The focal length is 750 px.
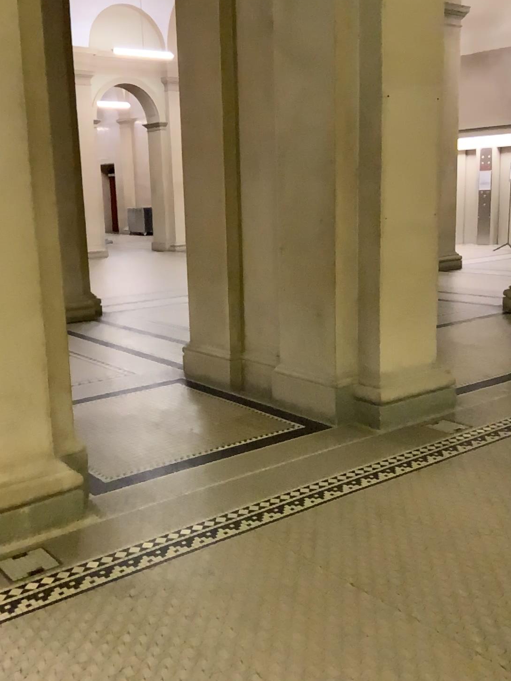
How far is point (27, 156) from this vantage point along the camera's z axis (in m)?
3.05

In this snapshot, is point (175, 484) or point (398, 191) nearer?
point (175, 484)

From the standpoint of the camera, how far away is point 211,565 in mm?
2885

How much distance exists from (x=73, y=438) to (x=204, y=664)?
158cm

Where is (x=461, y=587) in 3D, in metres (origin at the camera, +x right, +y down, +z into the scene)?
(0.73, 0.87, 2.71)

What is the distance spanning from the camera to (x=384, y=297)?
4541 millimetres

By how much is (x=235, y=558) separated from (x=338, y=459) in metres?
1.18

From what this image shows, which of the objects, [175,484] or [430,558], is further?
[175,484]

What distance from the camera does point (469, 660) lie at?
2289 mm

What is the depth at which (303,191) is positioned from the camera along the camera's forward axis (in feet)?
15.3

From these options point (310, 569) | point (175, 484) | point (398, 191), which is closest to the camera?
point (310, 569)

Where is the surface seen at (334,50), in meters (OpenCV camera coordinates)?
(0.46, -1.69, 4.36)

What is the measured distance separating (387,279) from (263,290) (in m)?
0.87

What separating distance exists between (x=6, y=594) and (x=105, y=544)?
0.48m

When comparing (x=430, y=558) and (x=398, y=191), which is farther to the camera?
(x=398, y=191)

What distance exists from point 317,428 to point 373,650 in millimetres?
2238

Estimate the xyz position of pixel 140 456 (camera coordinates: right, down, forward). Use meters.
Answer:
(-0.63, 0.64, 4.10)

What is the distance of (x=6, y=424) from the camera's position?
318cm

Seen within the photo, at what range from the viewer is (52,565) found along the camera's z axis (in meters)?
2.90

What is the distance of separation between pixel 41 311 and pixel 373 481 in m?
1.78

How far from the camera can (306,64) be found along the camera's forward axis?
4482 millimetres

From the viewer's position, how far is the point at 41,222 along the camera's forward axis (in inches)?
124

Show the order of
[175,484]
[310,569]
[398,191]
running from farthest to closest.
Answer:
[398,191]
[175,484]
[310,569]
